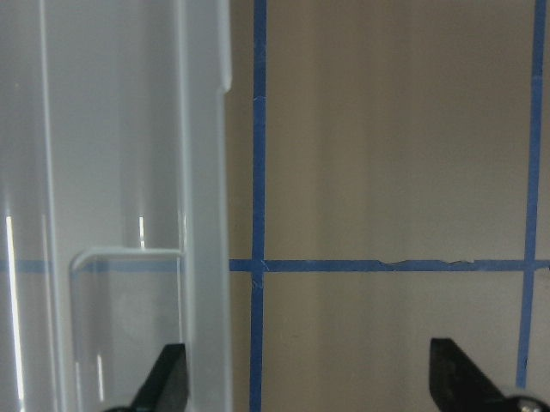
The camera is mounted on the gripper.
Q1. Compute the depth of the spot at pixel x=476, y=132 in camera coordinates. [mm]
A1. 338 mm

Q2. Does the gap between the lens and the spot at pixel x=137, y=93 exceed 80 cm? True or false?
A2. false

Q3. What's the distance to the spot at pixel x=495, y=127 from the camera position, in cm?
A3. 33.9 cm

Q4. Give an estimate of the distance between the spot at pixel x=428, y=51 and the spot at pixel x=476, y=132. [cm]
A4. 8.0 cm

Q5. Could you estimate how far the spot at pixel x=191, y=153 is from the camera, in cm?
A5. 31.9 cm

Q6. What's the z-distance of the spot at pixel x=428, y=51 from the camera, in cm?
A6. 32.9 cm

